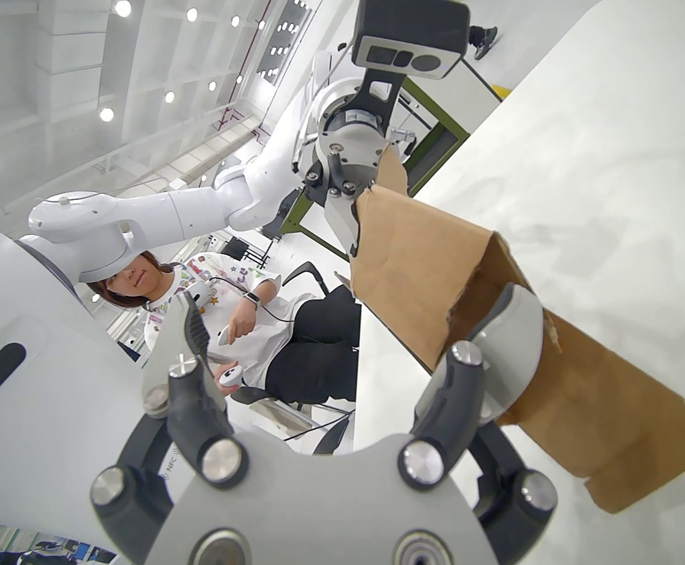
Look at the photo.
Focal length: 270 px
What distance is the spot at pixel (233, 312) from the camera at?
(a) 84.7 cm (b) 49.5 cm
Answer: (a) 84.7 cm
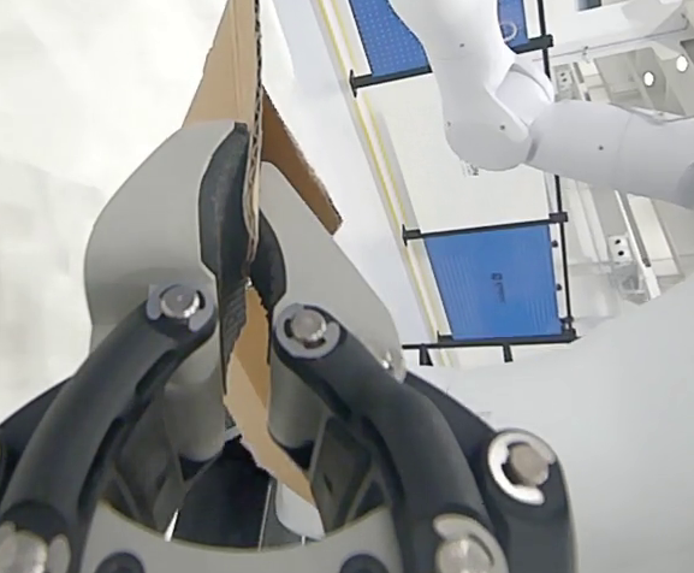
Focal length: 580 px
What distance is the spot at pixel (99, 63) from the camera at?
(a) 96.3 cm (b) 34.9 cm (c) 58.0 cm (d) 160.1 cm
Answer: (b) 34.9 cm
